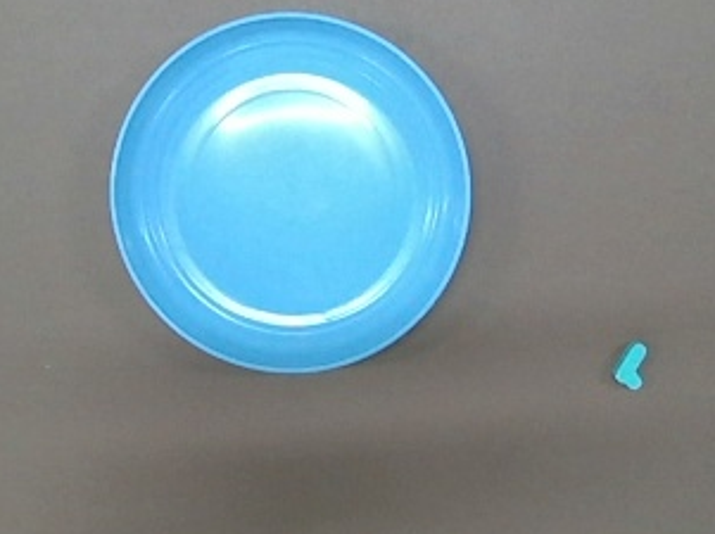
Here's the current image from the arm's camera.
Prompt: Give me the width of the blue plate located at (290,157), please.
Response: 7.7 in

Prompt: If I'm looking through this camera, how far away is the blue plate located at (290,157)?
Response: 20.6 in

